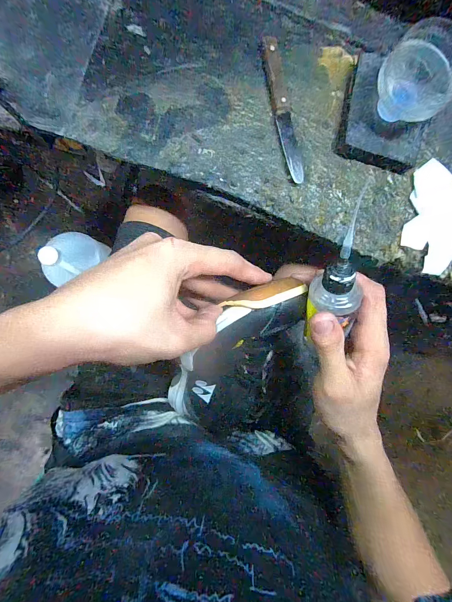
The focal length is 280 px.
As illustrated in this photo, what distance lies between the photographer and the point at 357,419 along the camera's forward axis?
0.752 ft

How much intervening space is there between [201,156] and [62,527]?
1.220ft

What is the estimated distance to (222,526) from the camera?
0.245 m

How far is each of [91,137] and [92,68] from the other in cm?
7.8

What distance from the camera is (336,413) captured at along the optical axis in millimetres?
226

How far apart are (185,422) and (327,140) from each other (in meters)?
0.409

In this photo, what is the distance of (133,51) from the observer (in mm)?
313

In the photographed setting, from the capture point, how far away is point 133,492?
0.888ft

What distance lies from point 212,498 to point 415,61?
49.3cm

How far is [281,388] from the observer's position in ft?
1.293

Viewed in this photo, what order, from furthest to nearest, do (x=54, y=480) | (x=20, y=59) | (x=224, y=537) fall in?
(x=20, y=59) > (x=54, y=480) > (x=224, y=537)

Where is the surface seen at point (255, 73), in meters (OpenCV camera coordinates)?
(0.034, -0.264, 0.324)

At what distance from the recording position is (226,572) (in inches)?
8.12

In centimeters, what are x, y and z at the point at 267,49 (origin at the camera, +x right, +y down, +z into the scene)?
(4.7, -28.9, 32.2)

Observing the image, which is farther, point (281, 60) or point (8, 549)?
point (281, 60)

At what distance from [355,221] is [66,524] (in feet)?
1.365

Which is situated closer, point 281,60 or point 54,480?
point 54,480

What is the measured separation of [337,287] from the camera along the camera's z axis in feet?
0.696

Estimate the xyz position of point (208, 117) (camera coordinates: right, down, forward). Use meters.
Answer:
(-0.020, -0.209, 0.319)

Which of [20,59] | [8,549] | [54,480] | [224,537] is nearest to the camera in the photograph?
[8,549]

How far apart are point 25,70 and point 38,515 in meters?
0.431

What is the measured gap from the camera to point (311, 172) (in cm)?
33.5

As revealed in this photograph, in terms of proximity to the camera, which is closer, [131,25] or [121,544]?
[121,544]
